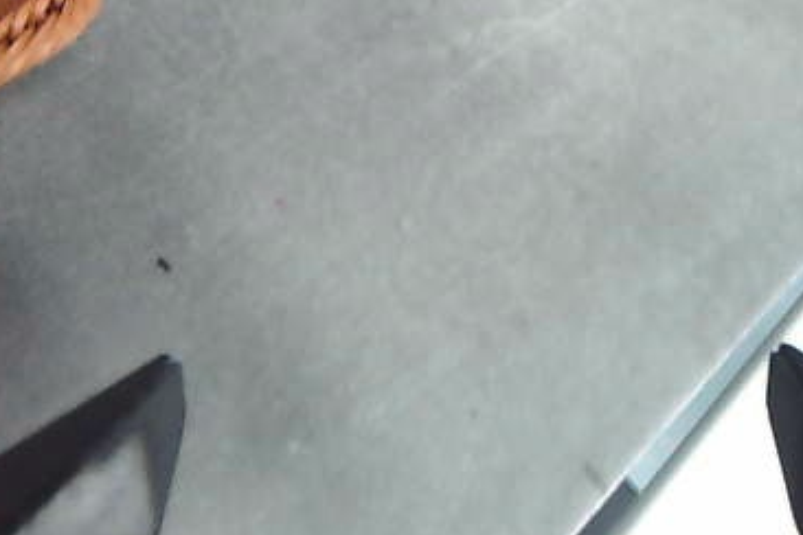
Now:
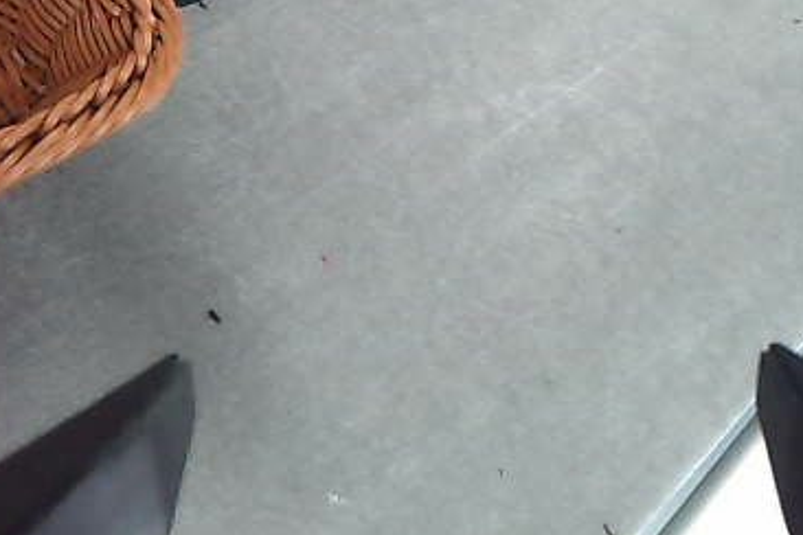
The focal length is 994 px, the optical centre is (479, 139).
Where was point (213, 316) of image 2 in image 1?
[163, 265]
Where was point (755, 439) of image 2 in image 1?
[752, 379]
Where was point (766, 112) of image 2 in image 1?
[752, 40]
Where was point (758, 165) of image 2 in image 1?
[743, 94]
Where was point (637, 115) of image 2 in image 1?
[612, 47]
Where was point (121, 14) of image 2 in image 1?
out of view
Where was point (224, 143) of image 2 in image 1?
[172, 90]
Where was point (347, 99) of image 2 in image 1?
[302, 42]
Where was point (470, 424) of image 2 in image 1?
[440, 366]
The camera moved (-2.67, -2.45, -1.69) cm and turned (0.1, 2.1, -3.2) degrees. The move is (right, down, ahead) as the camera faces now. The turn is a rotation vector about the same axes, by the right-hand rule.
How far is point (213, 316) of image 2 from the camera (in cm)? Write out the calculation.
In image 1: (163, 265)
Lens distortion: small
Without the rotation = (163, 265) rotated by (-0.1, -2.1, 3.2) degrees = (116, 249)
Parallax in x = 116 - 213 = -97 px
Pixels from centre = 116 - 479 = -363 px
Depth = (focal length × move right - pixels from centre × move ahead) / parallax = (994 × (-2.67) - (-363) × (-1.69)) / (-97) = (-2653.98 - 613.47) / (-97) = -3267.45 / (-97) = 33.7 cm
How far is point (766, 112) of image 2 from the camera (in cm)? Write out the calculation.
In image 1: (752, 40)
Lens distortion: small
Without the rotation = (752, 40) rotated by (-0.1, -2.1, 3.2) degrees = (718, 57)
Parallax in y = 57 - 112 = -55 px
Pixels from centre = 57 - 139 = -82 px
Depth = (focal length × move down - pixels from centre × move ahead) / parallax = (994 × (-2.45) - (-82) × (-1.69)) / (-55) = (-2435.3 - 138.58) / (-55) = -2573.88 / (-55) = 46.8 cm
